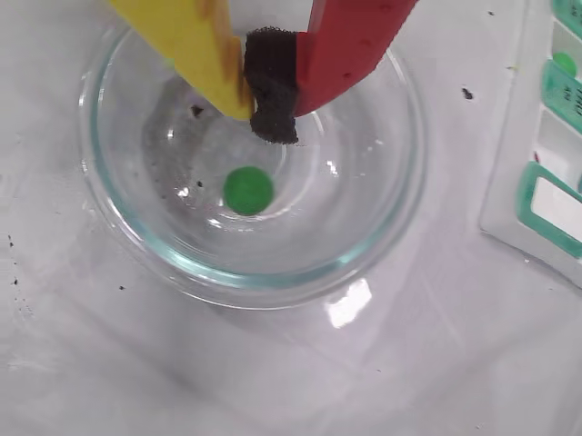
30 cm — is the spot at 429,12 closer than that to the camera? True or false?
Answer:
true
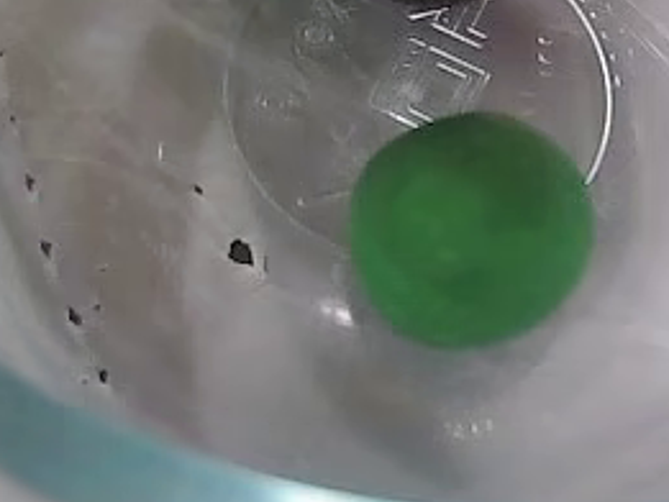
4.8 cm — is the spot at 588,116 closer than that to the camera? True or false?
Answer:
false
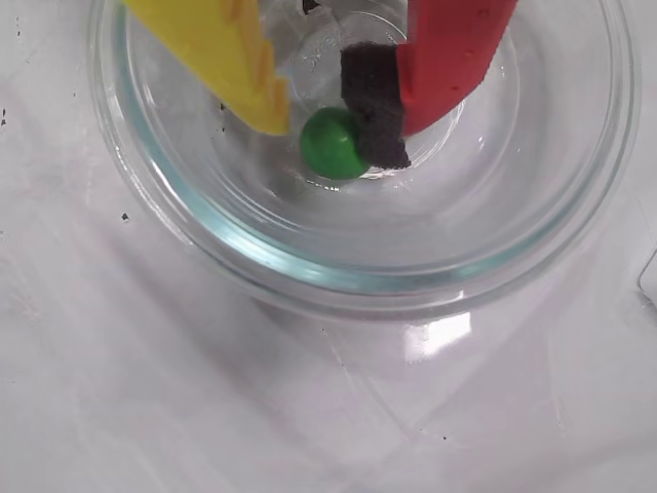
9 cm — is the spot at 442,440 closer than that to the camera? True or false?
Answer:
false
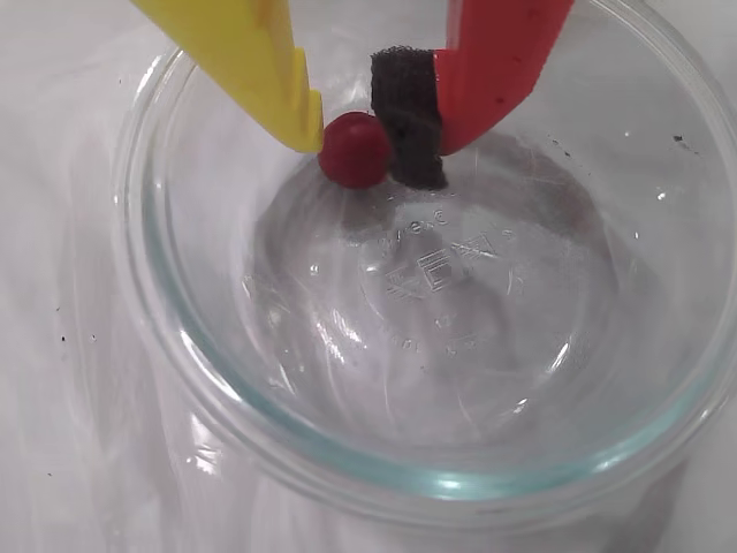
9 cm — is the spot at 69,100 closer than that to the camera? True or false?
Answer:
false
